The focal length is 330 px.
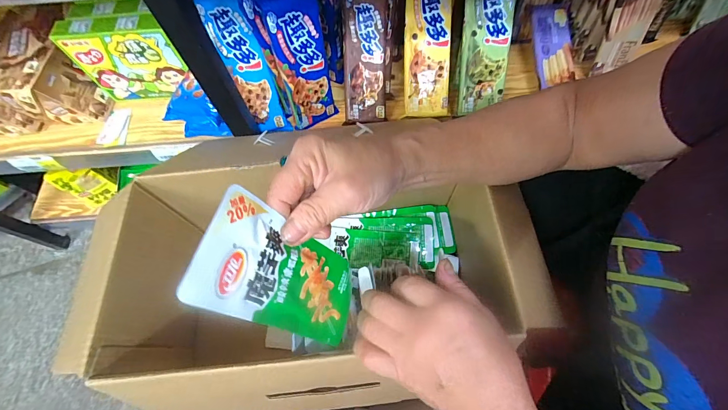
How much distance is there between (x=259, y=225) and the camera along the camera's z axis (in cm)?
21.1

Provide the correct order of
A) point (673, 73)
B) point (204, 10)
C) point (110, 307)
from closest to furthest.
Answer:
point (673, 73) < point (110, 307) < point (204, 10)

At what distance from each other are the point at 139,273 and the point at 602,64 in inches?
29.07

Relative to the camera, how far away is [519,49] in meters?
0.621

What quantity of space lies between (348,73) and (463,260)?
13.40 inches

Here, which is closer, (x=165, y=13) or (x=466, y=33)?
(x=165, y=13)

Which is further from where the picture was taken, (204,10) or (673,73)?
(204,10)

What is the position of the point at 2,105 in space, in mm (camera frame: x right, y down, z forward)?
(-594, -163, 545)

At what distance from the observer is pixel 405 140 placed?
25.5 cm

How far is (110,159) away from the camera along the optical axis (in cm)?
59.5

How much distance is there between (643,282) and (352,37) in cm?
47.4

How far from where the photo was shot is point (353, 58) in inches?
20.67

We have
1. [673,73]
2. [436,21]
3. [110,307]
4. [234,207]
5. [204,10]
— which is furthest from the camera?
[436,21]

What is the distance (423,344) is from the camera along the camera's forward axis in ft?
0.757

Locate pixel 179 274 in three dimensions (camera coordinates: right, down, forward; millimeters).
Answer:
(-222, 83, 400)

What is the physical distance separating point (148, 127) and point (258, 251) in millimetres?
523

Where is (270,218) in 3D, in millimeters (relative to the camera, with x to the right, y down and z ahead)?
(-62, 9, 219)

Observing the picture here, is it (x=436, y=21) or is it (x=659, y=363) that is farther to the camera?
(x=436, y=21)

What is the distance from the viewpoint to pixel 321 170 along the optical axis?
0.228 meters

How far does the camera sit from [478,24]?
49.5 cm

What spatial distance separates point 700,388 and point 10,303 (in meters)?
1.291

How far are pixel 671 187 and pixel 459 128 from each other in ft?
0.496

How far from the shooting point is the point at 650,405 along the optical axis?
21.3 cm
